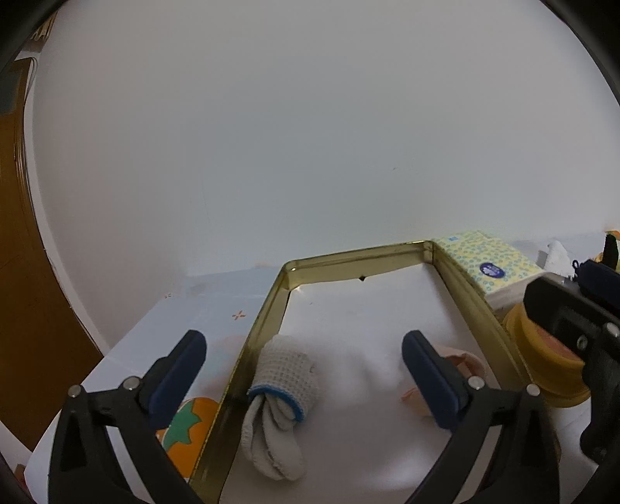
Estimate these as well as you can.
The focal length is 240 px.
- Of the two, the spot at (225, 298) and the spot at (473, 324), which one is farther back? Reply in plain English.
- Farther: the spot at (225, 298)
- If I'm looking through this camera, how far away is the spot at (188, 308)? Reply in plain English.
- 346 millimeters or so.
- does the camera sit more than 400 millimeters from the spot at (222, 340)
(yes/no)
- no
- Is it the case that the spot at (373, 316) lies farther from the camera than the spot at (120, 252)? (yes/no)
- no
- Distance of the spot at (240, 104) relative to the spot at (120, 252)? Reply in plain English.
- Estimated: 493 millimeters.
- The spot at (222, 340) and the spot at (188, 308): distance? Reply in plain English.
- approx 127 millimeters
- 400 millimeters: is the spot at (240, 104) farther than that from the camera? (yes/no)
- no
